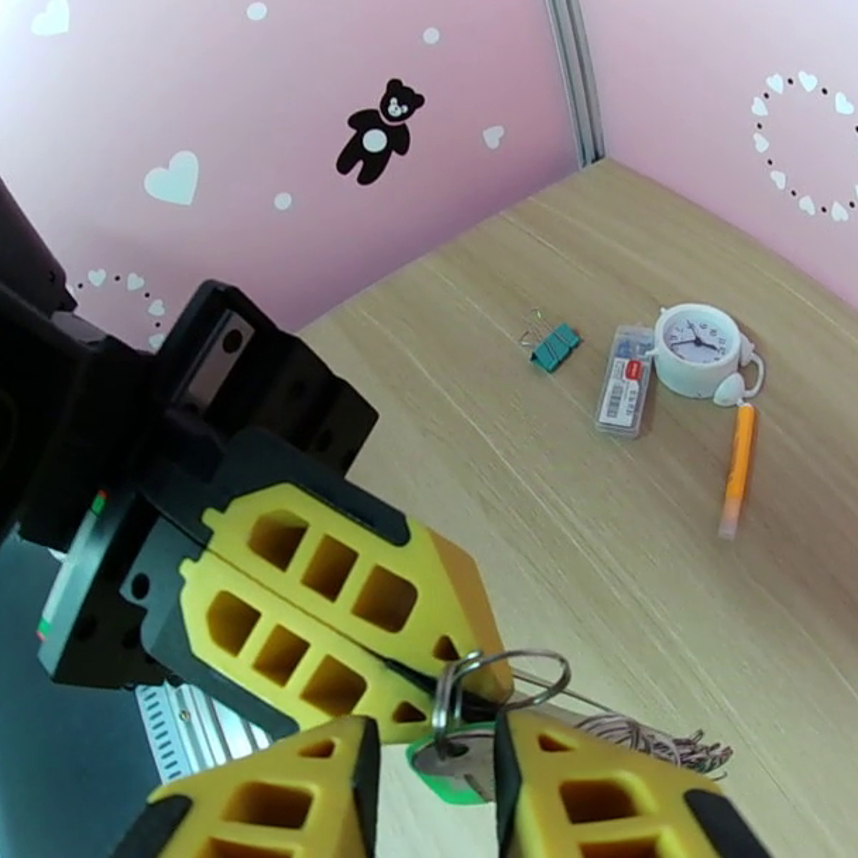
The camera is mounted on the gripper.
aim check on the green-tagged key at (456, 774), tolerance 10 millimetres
no

